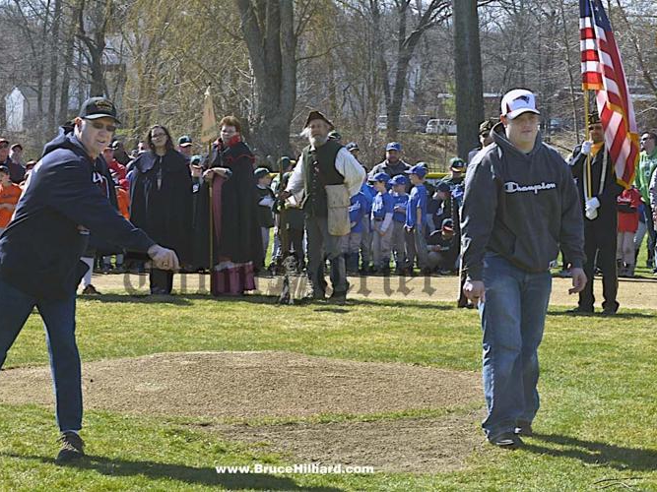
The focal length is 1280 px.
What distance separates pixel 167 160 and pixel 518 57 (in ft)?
172

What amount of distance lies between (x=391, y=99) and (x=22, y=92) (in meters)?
22.8

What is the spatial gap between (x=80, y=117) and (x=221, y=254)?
8.90m

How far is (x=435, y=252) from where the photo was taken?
20092mm

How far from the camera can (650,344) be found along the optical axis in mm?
11972

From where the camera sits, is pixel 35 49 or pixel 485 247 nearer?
pixel 485 247

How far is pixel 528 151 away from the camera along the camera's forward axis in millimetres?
7681

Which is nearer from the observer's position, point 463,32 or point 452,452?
point 452,452

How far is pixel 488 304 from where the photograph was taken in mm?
7669

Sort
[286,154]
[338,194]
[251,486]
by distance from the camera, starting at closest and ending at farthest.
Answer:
[251,486]
[338,194]
[286,154]

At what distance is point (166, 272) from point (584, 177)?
208 inches

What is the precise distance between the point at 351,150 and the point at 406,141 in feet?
75.1

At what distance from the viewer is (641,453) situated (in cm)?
753

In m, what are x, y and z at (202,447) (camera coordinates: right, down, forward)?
(-0.76, 1.21, 7.68)

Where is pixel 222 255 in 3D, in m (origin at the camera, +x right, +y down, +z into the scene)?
(-1.35, 0.12, 16.17)

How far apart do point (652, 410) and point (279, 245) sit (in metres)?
11.5

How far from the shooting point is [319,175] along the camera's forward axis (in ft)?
49.1

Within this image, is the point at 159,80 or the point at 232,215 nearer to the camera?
the point at 232,215

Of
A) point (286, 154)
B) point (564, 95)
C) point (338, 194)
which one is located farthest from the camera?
point (564, 95)

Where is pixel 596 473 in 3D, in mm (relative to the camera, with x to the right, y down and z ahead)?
(1460, 1243, 6986)

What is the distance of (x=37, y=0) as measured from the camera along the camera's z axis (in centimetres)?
6321

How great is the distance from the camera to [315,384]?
9.66 meters

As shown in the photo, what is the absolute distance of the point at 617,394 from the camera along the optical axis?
31.1 feet
